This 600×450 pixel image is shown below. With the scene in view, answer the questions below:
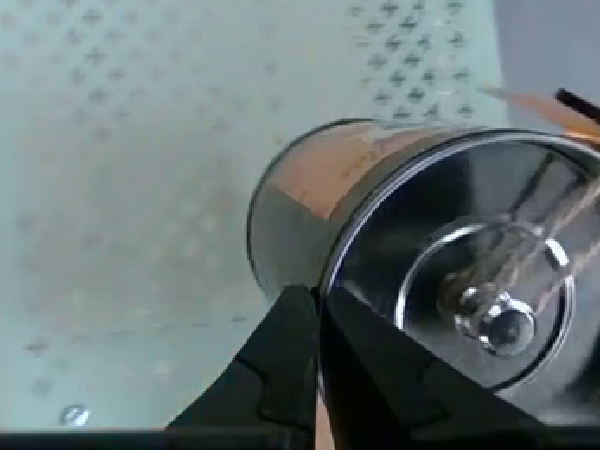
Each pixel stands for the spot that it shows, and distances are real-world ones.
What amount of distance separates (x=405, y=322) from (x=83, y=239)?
0.291 m

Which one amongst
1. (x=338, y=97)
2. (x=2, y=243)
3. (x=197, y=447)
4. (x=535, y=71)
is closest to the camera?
(x=197, y=447)

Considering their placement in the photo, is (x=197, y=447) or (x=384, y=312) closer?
(x=197, y=447)

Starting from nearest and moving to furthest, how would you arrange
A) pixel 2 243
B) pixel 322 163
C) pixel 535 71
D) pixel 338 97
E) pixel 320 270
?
pixel 320 270
pixel 322 163
pixel 2 243
pixel 338 97
pixel 535 71

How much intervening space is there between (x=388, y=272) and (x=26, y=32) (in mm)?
335

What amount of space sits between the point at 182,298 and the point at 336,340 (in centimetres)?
30.3

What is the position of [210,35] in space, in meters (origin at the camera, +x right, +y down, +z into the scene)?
(-0.062, -0.130, 0.380)

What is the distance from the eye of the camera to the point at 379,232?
114 mm

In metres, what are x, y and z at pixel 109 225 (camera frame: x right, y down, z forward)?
(-0.126, 0.001, 0.364)

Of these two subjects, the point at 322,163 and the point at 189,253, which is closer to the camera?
the point at 322,163

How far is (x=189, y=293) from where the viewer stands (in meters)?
0.375

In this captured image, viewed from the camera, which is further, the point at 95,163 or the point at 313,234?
the point at 95,163

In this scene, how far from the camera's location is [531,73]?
1.462 feet

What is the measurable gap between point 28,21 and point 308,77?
19.0 cm

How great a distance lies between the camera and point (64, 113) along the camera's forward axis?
1.175 ft

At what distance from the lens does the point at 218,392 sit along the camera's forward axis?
0.065 meters

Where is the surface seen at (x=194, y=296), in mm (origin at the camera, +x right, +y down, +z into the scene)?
(-71, 48, 376)

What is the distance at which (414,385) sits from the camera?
0.222ft

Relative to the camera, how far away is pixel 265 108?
38.8cm

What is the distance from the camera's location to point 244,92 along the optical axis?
0.385m

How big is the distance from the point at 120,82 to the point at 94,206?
0.085 m

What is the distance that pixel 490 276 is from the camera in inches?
4.59

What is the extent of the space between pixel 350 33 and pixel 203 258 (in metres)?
0.191
